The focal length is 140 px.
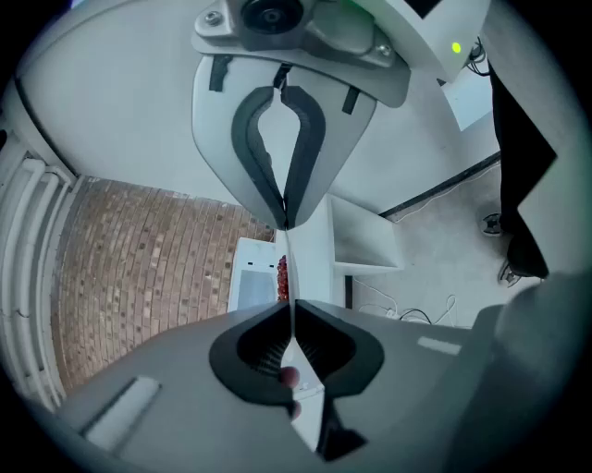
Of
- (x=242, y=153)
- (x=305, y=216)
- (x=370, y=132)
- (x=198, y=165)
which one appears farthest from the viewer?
(x=198, y=165)

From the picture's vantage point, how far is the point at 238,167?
0.06 meters

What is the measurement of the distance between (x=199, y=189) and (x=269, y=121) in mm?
670

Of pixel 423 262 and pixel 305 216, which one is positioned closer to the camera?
pixel 305 216

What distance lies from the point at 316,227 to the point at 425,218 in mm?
763

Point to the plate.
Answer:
[302, 402]

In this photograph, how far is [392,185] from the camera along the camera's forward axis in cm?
65.4

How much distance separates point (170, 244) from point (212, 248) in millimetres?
267

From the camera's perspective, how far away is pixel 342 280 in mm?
1087

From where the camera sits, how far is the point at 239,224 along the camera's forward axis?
3.059 feet

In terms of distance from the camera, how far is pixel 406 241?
2.618 ft

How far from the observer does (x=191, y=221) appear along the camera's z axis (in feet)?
2.58

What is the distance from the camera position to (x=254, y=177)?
0.06 metres

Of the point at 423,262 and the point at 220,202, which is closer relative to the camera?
the point at 423,262

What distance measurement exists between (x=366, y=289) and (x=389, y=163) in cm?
89.7

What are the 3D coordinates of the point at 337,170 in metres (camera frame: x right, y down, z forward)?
(0.021, -0.034, 0.066)

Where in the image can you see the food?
(281, 277)

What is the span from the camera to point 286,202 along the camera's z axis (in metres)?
0.08

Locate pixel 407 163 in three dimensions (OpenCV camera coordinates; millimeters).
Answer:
(525, -342, 511)
